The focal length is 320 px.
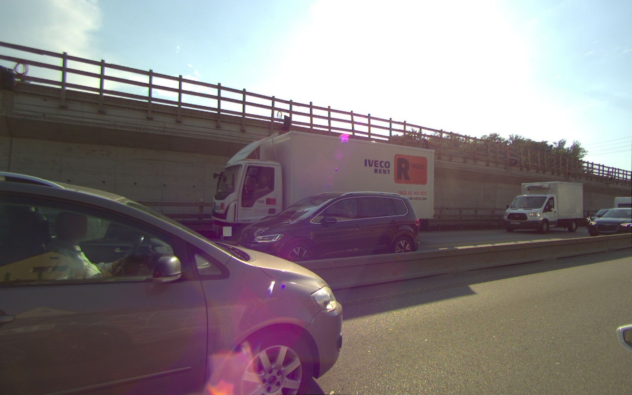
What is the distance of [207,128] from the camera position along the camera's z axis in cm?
1410

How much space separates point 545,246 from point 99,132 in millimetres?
15670

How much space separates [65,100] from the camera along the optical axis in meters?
11.7

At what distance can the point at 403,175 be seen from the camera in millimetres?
11679

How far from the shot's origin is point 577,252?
9.80 metres

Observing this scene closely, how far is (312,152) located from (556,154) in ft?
100

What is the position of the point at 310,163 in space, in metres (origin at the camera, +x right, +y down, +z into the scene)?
(-0.23, -1.04, 9.64)

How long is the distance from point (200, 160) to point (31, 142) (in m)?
5.97

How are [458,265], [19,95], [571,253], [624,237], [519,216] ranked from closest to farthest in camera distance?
[458,265] → [571,253] → [19,95] → [624,237] → [519,216]

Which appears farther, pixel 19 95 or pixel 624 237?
pixel 624 237

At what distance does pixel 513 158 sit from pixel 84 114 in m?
27.8

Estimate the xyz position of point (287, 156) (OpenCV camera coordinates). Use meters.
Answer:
(-0.92, -1.25, 9.63)

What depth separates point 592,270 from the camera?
7399 mm

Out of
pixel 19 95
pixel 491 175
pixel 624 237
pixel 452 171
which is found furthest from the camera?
pixel 491 175

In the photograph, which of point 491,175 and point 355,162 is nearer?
point 355,162

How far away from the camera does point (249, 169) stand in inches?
353

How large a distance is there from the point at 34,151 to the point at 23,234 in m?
12.5

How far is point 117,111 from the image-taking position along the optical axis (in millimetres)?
12363

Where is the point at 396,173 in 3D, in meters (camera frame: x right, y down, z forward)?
(2.79, -0.89, 11.51)

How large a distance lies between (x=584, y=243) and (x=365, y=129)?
1115cm

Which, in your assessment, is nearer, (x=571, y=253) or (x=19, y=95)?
(x=571, y=253)

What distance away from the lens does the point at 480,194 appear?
26.1 meters

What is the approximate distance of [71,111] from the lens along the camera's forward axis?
1168 centimetres
